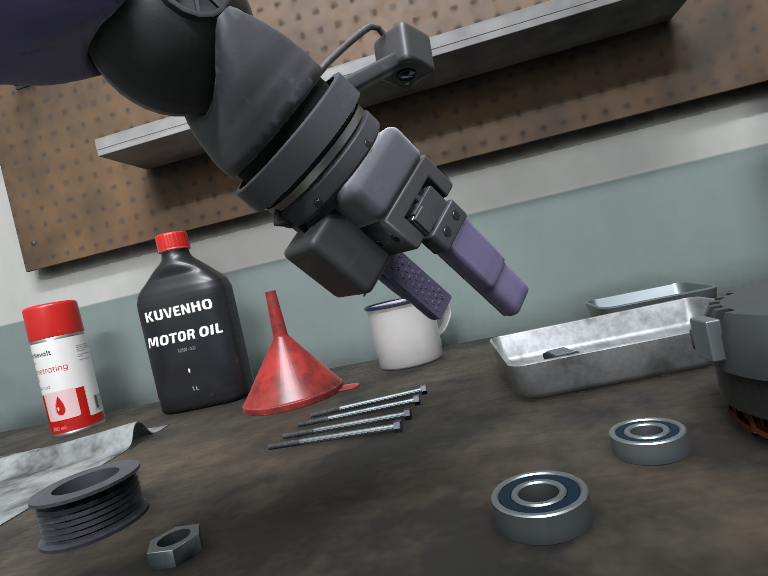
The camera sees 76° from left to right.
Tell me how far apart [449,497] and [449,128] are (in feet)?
1.684

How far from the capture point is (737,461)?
0.220m

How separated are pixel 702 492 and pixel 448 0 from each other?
632mm

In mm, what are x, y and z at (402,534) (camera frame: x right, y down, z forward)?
(8, 110, 222)

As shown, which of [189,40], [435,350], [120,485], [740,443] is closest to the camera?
[189,40]

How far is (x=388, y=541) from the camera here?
0.716 ft

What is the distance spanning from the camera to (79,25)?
160 millimetres

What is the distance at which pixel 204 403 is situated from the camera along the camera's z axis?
0.618 meters

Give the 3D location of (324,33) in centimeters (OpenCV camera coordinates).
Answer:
(-8.0, -34.3, 66.8)

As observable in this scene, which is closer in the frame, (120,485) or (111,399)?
(120,485)

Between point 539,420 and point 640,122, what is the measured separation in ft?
1.594

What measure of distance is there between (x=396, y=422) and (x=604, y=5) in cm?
48.0

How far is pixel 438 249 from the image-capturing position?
21.6 centimetres

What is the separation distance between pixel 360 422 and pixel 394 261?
17.4 cm

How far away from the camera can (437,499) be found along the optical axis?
0.810 feet

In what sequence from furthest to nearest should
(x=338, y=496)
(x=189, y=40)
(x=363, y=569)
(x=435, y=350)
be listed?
(x=435, y=350) > (x=338, y=496) > (x=363, y=569) > (x=189, y=40)

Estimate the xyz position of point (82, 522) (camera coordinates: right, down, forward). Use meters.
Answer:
(-0.175, 0.136, 0.288)

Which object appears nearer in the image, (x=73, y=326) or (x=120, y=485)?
(x=120, y=485)

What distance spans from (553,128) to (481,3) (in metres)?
0.185

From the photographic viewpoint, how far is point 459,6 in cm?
63.8

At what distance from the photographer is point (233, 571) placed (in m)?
0.222

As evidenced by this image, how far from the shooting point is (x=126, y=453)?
483 mm
